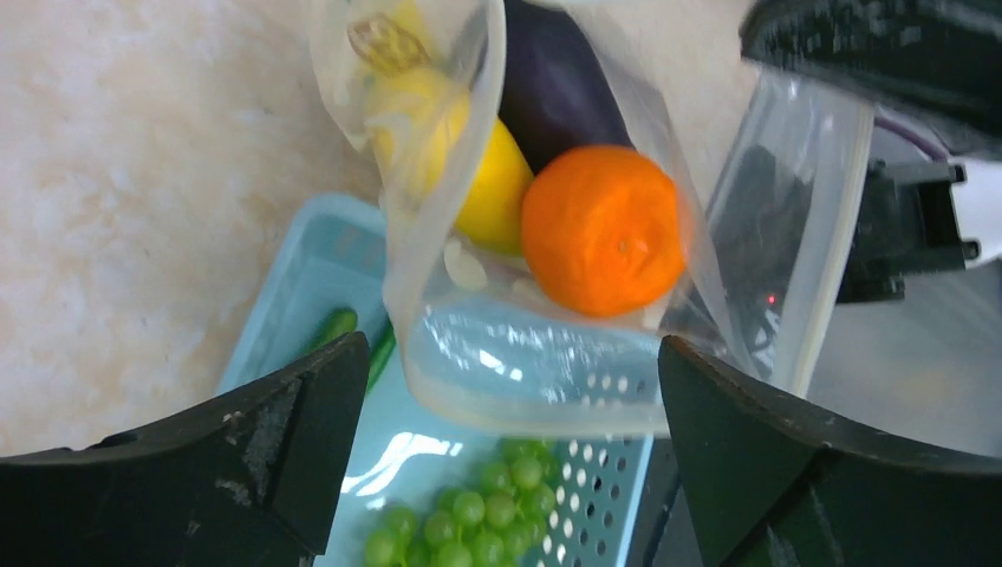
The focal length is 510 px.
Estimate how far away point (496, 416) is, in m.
0.175
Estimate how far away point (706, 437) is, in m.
0.112
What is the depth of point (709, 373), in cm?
11.1
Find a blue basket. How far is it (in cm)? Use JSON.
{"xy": [418, 455], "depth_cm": 30.5}
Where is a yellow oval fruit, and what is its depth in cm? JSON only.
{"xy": [418, 100], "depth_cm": 21.6}
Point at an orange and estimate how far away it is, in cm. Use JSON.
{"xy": [599, 213], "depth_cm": 21.4}
